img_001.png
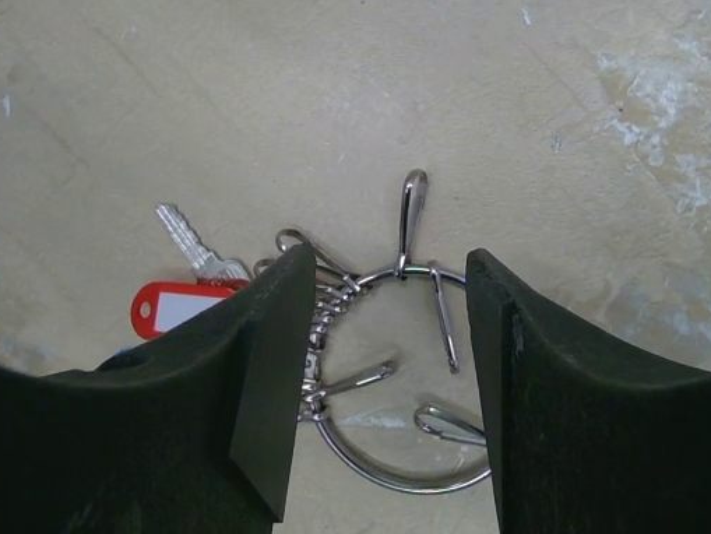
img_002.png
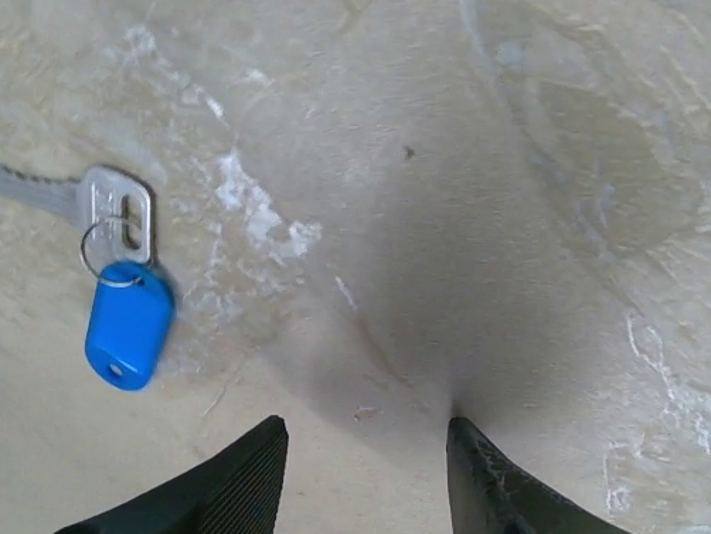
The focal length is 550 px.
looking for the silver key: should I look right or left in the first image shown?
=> left
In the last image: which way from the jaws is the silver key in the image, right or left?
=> left
